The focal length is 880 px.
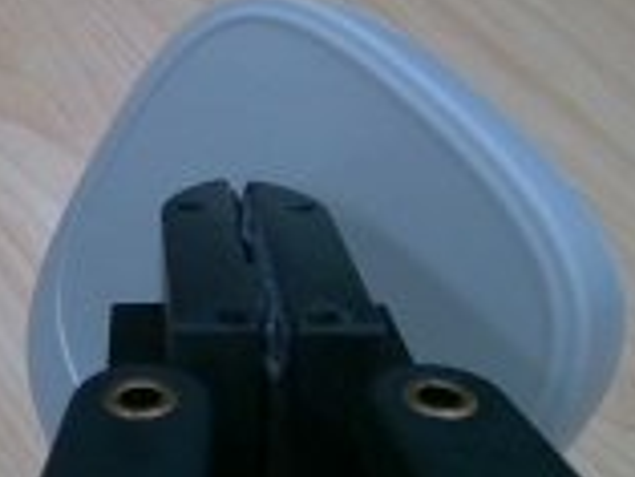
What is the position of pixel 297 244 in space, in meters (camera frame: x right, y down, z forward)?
(-0.002, 0.001, 0.094)

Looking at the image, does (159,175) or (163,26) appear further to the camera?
(163,26)

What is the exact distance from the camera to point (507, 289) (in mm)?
100

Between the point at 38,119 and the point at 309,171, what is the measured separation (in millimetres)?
231

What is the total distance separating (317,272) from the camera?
89mm

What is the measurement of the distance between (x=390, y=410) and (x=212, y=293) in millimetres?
23

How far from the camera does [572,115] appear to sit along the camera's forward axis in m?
0.41

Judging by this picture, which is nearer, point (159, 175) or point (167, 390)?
point (167, 390)

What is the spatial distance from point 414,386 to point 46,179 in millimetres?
259

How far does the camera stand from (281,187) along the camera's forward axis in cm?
11.5

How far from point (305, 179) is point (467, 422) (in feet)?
0.19

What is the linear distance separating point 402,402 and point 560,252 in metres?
0.03

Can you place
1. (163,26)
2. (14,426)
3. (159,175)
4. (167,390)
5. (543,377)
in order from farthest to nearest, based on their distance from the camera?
(163,26) → (14,426) → (159,175) → (543,377) → (167,390)

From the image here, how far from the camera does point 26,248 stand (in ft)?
0.94

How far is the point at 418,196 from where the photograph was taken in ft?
0.35

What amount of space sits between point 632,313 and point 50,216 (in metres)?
0.21

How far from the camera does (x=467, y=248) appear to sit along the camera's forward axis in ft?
0.34

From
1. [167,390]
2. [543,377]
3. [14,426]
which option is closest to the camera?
[167,390]

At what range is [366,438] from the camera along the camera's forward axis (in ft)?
0.24

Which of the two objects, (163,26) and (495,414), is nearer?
(495,414)

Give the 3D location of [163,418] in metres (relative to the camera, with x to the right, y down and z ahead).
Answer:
(-0.012, 0.014, 0.068)

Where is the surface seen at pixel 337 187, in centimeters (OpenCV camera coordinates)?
(0.2, -0.7, 11.8)

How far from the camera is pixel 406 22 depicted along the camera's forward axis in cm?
41.8
